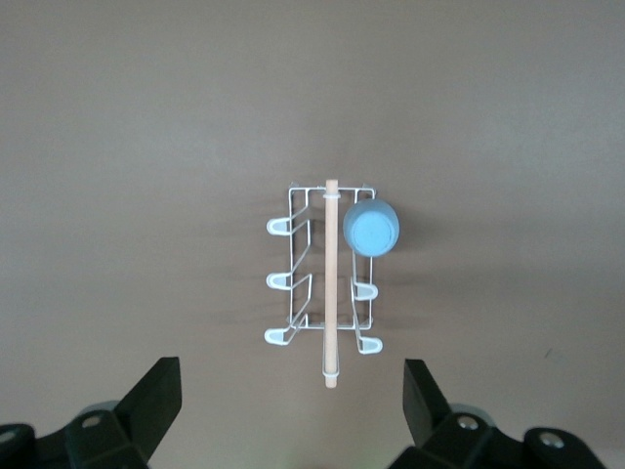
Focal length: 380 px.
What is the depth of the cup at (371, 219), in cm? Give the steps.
Real span ≈ 7.4 cm
Edges: (371, 198), (371, 257)
Apparent span = 257 − 198 = 59 px
Depth = focal length × real span ÷ apparent span = 380 × 7.4 ÷ 59 = 47.7 cm
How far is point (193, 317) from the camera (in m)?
0.637
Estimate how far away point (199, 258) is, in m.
0.620
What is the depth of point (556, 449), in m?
0.093
